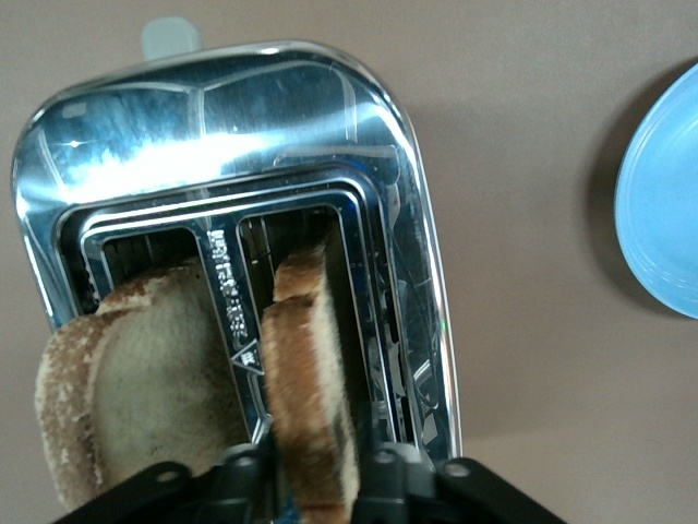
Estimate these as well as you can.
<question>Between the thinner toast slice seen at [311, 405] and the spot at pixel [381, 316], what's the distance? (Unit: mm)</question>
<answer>45 mm</answer>
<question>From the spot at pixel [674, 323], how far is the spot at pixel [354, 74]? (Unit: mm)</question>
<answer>345 mm</answer>
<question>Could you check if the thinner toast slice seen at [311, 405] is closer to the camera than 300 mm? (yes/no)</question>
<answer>Yes</answer>
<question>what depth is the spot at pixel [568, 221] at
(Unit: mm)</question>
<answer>320 mm</answer>
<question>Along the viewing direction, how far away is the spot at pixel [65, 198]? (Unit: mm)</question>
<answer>148 mm</answer>
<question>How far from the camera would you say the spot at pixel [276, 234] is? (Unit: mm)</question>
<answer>162 mm</answer>
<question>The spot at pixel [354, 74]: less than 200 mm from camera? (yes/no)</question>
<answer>Yes</answer>
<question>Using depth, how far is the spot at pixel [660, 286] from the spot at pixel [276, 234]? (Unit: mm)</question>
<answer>302 mm</answer>
